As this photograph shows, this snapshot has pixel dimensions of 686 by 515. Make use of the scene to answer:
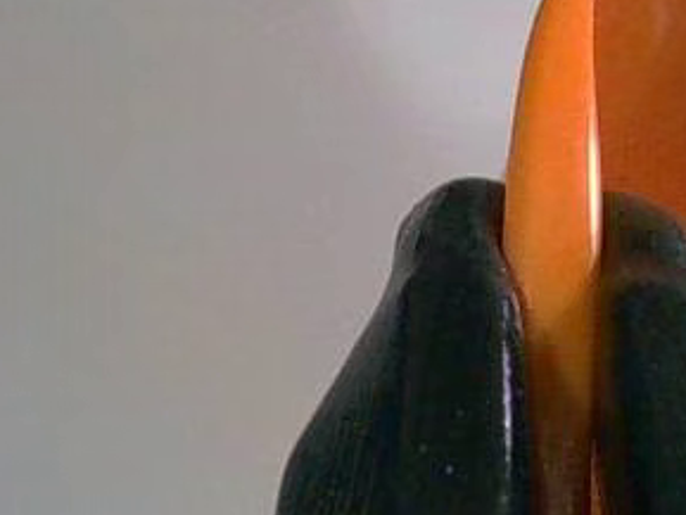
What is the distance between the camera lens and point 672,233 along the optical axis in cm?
7.7

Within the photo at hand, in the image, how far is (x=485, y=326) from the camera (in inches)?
2.69

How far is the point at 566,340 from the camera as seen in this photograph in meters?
0.073

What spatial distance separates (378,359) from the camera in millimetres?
69

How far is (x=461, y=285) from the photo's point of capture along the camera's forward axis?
0.071 metres

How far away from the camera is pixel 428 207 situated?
86 millimetres
